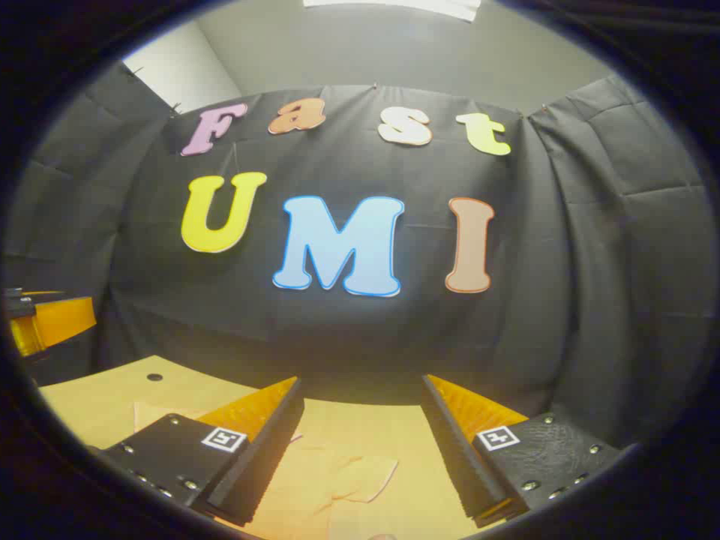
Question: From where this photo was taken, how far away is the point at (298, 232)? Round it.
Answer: 53 cm

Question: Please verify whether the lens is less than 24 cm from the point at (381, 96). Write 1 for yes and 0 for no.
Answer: 0

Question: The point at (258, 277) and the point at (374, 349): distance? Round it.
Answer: 34 cm

